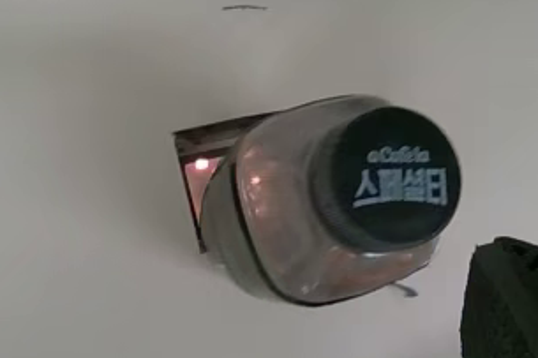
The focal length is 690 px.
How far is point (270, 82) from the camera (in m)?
0.351
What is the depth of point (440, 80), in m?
0.372
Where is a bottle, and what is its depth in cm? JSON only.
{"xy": [330, 201], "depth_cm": 18.2}
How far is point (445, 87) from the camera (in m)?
0.372
